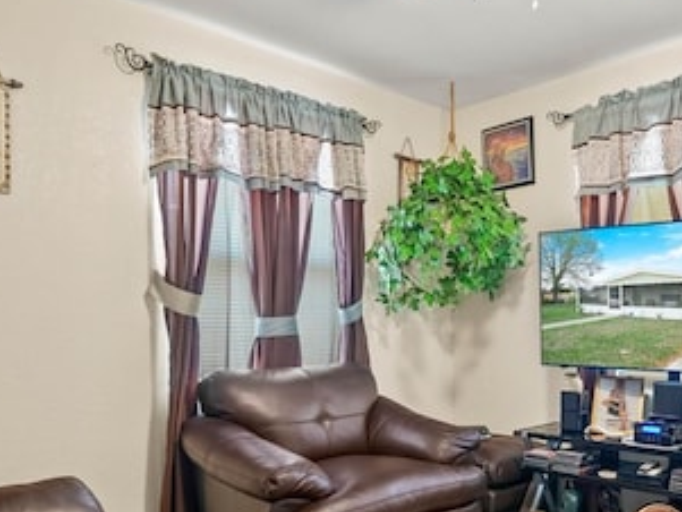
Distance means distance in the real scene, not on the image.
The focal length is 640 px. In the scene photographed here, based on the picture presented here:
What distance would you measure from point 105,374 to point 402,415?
1.31 m

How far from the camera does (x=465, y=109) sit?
13.5ft

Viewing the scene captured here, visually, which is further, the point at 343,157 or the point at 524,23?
the point at 343,157

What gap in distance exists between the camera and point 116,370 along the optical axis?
2925 mm

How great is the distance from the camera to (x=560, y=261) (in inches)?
124

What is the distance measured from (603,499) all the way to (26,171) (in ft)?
9.17

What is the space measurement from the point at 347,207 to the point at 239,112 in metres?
0.73

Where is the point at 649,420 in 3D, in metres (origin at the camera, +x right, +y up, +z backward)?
(1.37, -0.73, -2.58)

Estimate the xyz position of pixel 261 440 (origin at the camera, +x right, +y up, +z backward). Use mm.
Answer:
(-296, -755, -2631)

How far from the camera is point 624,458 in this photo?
2.59m

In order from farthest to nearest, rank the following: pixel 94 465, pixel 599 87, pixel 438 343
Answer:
pixel 438 343 → pixel 599 87 → pixel 94 465

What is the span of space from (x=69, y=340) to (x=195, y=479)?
2.48 ft

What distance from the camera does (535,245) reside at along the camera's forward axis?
3543 millimetres

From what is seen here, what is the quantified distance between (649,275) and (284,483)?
5.95 ft

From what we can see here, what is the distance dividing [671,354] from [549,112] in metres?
1.60

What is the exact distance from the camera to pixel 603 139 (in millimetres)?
3195

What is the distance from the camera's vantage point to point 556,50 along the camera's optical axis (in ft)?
10.5

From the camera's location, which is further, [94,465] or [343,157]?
[343,157]

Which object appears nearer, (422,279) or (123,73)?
(123,73)

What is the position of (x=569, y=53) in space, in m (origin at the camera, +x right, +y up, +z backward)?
(1.18, 1.02, -3.22)

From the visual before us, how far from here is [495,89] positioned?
3809 mm

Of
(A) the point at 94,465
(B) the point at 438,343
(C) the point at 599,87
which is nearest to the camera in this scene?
(A) the point at 94,465

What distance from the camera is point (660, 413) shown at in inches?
102
